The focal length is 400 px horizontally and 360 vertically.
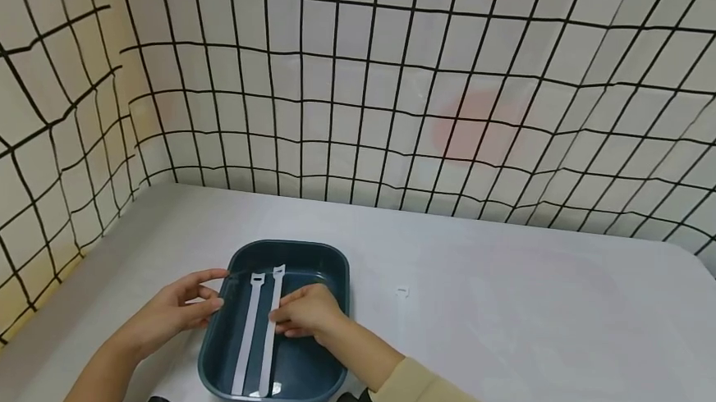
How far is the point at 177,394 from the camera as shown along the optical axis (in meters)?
0.44

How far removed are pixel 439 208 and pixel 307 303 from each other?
420mm

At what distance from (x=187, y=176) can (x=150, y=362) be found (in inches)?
17.72

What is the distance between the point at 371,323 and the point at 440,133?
364 mm

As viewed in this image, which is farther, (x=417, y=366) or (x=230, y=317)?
(x=230, y=317)

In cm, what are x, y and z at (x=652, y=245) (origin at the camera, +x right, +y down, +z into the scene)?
(51.0, 8.5, 72.6)

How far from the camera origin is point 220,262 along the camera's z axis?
1.979ft

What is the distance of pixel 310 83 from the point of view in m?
0.64

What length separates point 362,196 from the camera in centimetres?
79.9

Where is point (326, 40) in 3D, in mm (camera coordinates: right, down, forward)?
(-47, -266, 590)

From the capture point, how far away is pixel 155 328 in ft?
1.33

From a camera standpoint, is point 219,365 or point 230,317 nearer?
point 219,365

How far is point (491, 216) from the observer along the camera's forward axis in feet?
2.58

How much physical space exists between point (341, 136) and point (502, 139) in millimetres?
271

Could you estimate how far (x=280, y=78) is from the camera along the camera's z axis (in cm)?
63.2

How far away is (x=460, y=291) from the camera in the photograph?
0.59m

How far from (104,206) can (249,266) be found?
10.01 inches

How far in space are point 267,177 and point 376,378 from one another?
0.51m

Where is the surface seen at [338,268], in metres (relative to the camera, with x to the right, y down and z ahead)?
(-0.028, 0.104, 0.547)

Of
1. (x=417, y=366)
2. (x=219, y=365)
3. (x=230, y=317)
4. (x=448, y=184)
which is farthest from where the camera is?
(x=448, y=184)

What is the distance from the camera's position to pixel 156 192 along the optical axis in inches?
28.68

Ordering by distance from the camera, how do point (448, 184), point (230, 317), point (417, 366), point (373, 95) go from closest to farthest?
point (417, 366) → point (230, 317) → point (373, 95) → point (448, 184)
